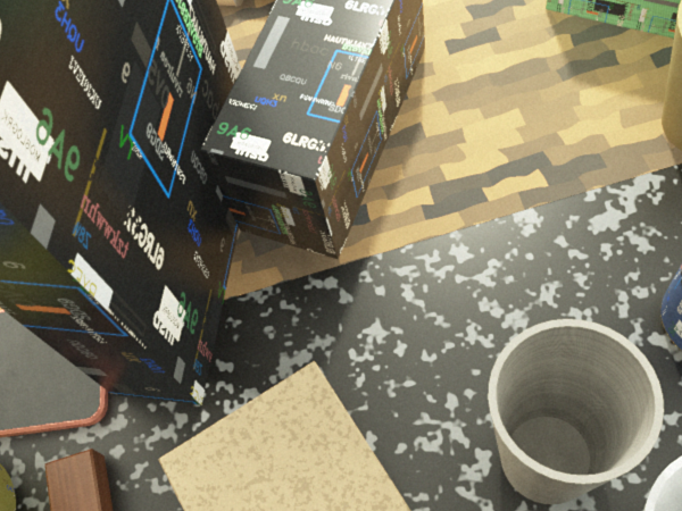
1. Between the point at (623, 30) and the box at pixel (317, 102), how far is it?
22.7 cm
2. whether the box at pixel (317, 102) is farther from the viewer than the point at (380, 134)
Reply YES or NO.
NO
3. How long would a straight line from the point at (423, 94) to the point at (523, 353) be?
22.9 cm
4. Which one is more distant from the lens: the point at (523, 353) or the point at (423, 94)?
the point at (423, 94)
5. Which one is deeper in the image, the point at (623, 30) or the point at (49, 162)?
the point at (623, 30)
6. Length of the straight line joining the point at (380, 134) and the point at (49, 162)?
25.4 cm
